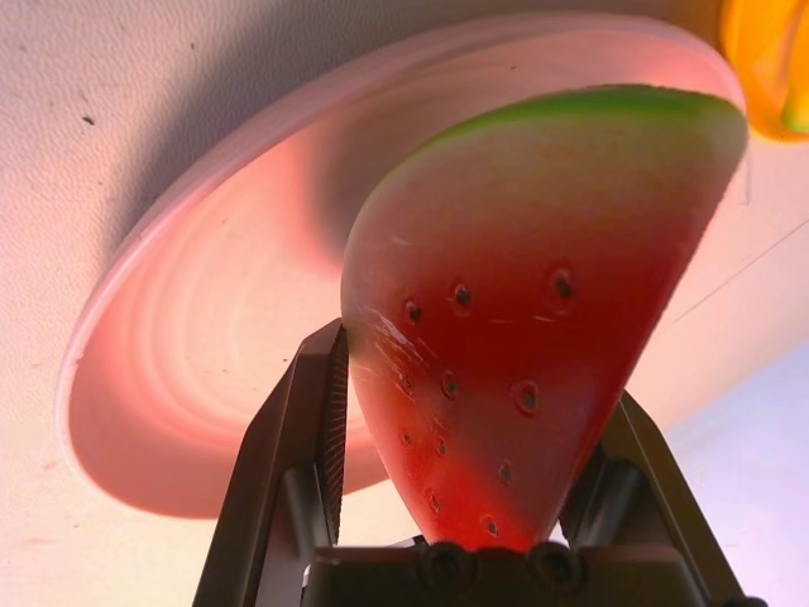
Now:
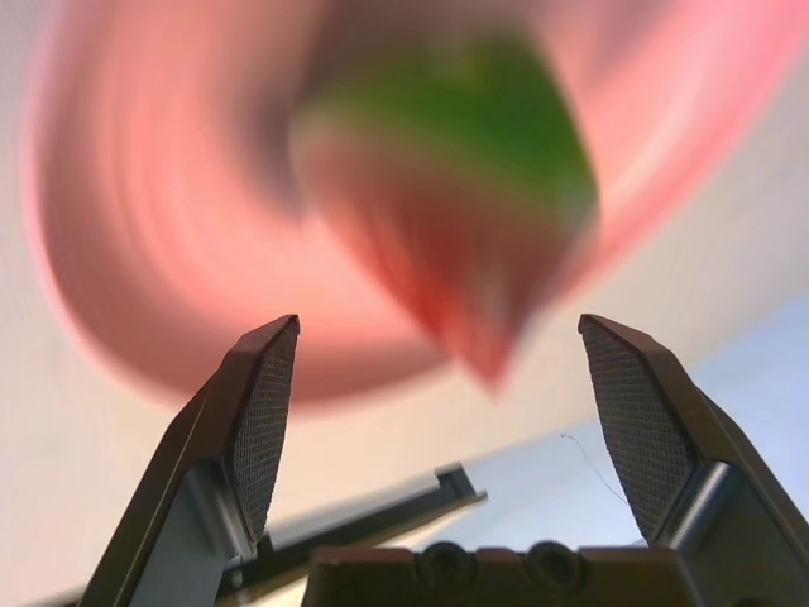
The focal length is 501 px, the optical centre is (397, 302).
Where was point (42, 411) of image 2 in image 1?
[22, 517]
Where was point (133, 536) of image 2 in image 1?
on the gripper
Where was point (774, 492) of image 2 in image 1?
on the gripper
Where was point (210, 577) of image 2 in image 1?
on the gripper
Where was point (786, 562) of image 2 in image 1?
on the gripper
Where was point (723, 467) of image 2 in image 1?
on the gripper
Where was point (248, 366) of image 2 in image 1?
on the gripper
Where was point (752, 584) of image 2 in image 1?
on the gripper
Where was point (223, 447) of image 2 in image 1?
on the gripper
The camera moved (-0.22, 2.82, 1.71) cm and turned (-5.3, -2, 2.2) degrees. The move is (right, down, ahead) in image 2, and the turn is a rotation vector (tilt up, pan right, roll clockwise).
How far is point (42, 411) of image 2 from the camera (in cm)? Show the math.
Same point in image 1: (22, 517)
Lens distortion: small
Corrected for the turn = (22, 517) rotated by (5.3, 2, -2.2) degrees = (68, 473)
Shift in y = 473 - 411 = 62 px
Pixels from centre = 473 - 302 = 171 px
Depth = (focal length * move down - pixels from centre * move ahead) / shift = (501 * 2.82 - 171 * 1.71) / 62 = (1412.82 - 292.41) / 62 = 1120.41 / 62 = 18.1 cm
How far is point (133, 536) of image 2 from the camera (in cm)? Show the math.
Same point in image 1: it moves with the camera, so can't triangulate
Depth ~ 7.1 cm
